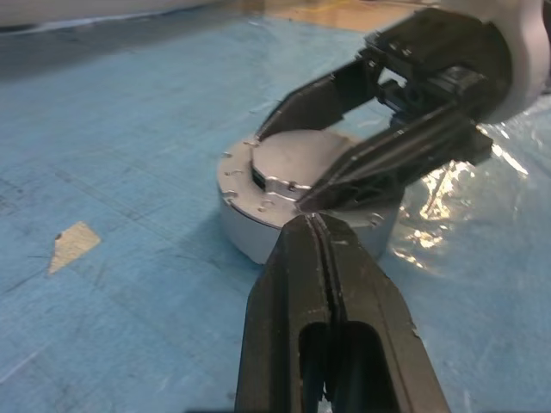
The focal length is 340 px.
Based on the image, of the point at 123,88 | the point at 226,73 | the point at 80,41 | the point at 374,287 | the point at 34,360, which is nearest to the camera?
the point at 374,287

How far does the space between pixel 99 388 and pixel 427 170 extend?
0.147 m

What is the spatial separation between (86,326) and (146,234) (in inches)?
2.23

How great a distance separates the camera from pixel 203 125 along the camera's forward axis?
0.289m

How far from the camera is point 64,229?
18.4 cm

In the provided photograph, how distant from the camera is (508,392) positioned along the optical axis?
0.385 feet

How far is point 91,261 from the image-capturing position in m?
0.166

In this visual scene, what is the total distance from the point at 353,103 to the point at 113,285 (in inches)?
6.08

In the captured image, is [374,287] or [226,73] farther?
[226,73]

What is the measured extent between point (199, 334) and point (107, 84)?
1.064 feet

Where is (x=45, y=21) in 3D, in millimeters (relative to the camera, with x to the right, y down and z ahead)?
(-363, -292, 525)

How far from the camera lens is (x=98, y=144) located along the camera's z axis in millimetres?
260

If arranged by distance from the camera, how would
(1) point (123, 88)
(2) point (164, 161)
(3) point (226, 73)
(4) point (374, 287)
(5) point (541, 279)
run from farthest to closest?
(3) point (226, 73)
(1) point (123, 88)
(2) point (164, 161)
(5) point (541, 279)
(4) point (374, 287)

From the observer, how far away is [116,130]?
0.914ft

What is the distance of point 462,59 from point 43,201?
0.234m

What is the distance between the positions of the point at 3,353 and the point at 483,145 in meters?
0.206

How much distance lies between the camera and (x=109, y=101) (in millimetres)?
325

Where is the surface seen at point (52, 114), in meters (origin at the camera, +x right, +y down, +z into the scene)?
(-0.200, -0.084, 0.299)

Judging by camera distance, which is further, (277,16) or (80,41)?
(277,16)

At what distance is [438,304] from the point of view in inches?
5.79

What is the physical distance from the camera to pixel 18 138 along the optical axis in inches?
10.36

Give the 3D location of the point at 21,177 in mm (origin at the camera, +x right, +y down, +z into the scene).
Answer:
(-169, -20, 222)

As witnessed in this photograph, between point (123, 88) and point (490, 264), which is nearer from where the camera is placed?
point (490, 264)
